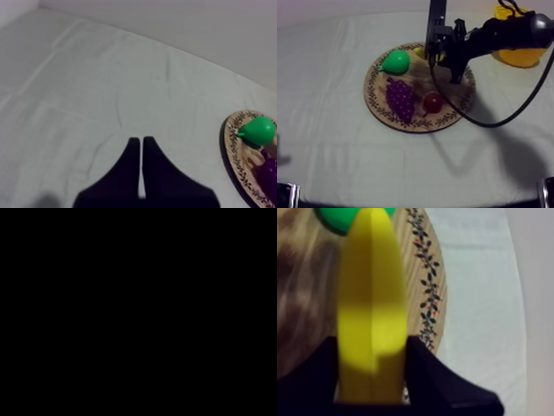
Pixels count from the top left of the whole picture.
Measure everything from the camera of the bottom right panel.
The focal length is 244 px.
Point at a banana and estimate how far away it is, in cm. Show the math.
Pixel: (371, 275)
Edge pixels: (337, 304), (405, 303)
Size in pixels = √((405 - 337)² + (304 - 303)²) = 68 px
Real size ≈ 3.4 cm
Distance = focal length × real size / size in pixels = 244 × 3.4 / 68 = 12.2 cm
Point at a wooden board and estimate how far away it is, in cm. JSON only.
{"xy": [277, 313], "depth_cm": 17.3}
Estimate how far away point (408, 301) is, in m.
0.225
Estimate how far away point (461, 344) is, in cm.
26.8
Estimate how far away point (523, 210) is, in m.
0.347
